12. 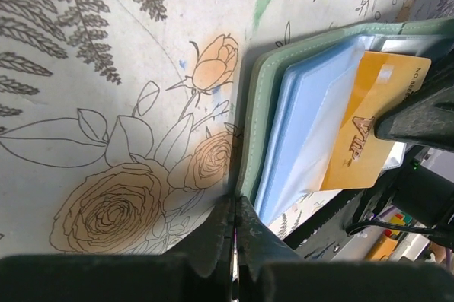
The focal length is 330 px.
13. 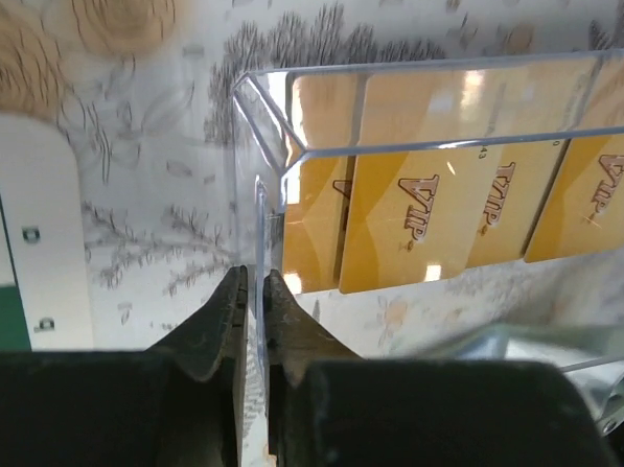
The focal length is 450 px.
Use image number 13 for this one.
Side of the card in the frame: right.
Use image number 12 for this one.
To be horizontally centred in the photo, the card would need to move left.
